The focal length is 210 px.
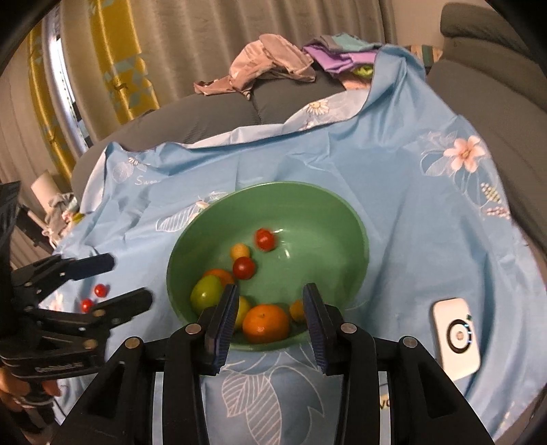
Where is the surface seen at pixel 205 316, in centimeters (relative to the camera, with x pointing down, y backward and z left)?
(3.6, -8.6, 3.0)

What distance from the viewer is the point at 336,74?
0.46 m

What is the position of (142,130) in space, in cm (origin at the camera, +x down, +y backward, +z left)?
(-32.5, -50.8, 40.5)

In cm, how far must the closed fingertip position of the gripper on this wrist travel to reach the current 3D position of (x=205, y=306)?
10.1

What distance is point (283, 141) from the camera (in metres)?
0.53

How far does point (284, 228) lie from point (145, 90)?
3.447 feet

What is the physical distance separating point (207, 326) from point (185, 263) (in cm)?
17.4

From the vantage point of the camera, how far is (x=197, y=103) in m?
0.52

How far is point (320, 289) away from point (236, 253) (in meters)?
0.12

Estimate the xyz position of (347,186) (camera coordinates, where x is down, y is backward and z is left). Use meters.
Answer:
(-0.089, -0.365, -0.138)

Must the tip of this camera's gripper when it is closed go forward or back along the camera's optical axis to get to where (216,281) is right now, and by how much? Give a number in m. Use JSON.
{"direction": "forward", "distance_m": 0.079}

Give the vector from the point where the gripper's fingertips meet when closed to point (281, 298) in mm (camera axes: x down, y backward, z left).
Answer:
(37, -106, -9)

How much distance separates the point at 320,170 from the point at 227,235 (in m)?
0.24

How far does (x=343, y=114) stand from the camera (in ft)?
1.50

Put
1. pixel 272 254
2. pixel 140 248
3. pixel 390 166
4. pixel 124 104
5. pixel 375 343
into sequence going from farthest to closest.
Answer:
pixel 124 104 → pixel 390 166 → pixel 140 248 → pixel 272 254 → pixel 375 343

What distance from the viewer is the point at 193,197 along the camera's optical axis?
42.9 cm

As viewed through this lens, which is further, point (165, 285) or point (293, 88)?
point (293, 88)

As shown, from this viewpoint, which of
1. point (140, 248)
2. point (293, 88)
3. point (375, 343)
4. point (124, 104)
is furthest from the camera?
point (124, 104)

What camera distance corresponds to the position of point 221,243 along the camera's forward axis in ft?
0.94

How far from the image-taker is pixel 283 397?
0.15 m

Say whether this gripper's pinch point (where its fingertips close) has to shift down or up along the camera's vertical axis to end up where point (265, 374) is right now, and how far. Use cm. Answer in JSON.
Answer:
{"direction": "down", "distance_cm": 10.2}

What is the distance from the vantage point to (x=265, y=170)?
0.44 metres

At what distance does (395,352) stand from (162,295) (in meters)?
0.30

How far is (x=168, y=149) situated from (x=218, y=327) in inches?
22.83

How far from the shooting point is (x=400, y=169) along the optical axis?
1.258 feet

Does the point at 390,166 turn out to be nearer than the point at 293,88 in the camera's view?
Yes

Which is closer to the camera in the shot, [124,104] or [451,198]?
[451,198]
